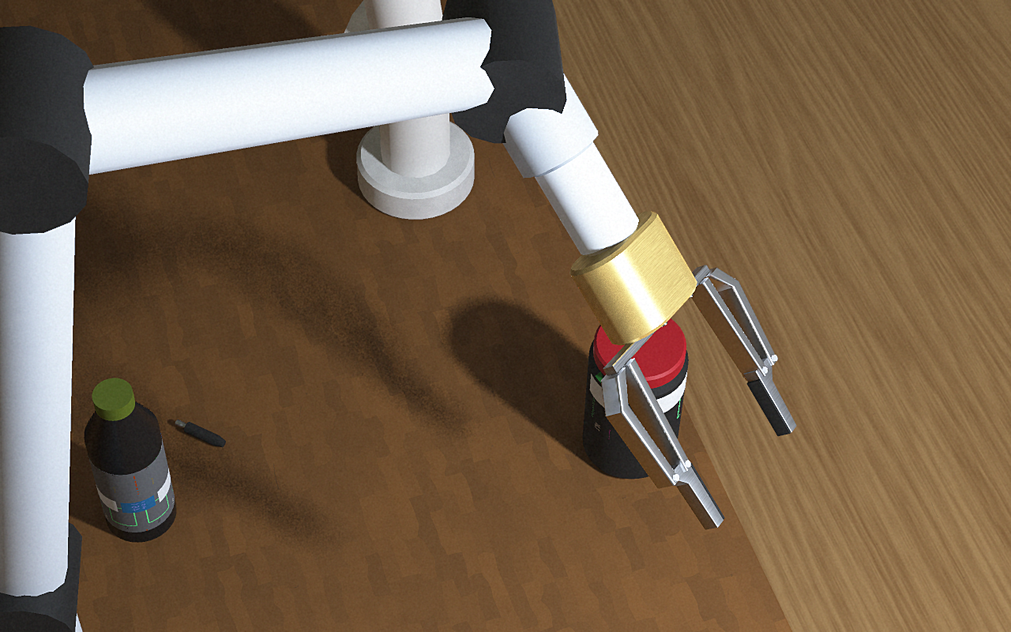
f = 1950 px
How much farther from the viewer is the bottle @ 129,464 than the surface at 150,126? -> 0.47 meters
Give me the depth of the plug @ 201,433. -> 1.61 meters
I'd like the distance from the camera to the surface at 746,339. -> 1.29 meters
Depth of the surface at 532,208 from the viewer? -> 1.78 meters
